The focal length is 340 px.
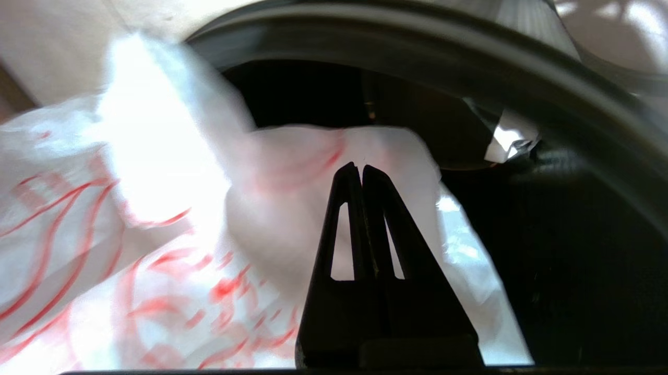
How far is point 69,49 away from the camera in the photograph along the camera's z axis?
50.0cm

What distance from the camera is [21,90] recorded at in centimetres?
59.4

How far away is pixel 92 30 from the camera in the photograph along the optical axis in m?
0.463

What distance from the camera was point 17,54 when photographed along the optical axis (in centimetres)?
54.6

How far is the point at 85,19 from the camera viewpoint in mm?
456

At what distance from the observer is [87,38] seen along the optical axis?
1.556ft

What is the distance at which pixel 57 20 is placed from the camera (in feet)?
1.554
